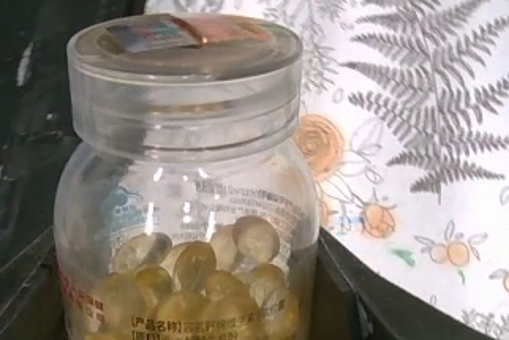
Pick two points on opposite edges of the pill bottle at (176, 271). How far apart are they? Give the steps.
True size ≈ 4.5 cm
Opposite edges: (60, 271), (312, 271)
Size in the image = 312 − 60 = 252 px
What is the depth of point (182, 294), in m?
0.101
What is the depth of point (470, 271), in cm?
32.2
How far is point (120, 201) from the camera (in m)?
0.102
